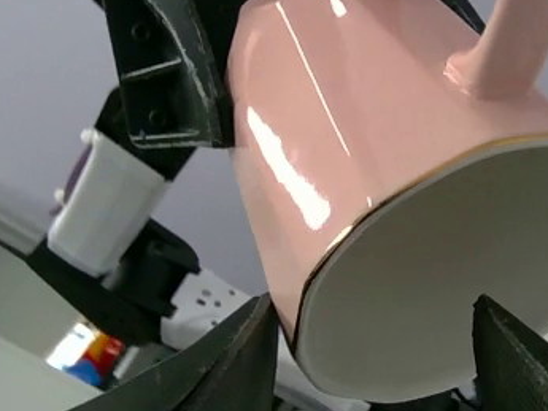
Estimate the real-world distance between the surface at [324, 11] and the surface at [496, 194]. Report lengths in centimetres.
roughly 5.9 cm
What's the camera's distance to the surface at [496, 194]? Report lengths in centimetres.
roughly 14.0 cm
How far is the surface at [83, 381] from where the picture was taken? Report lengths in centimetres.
roughly 331.0 cm
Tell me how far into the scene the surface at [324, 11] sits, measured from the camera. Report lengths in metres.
roughly 0.149 m
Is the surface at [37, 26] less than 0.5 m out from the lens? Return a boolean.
false
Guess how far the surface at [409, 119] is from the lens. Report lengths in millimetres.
roughly 115 mm
